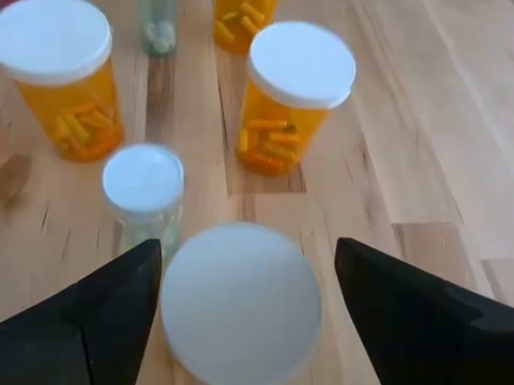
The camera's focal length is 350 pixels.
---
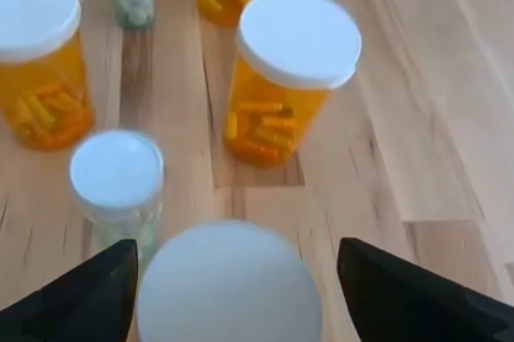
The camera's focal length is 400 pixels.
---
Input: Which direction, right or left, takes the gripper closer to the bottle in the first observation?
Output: Left.
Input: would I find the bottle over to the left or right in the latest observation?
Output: Left.
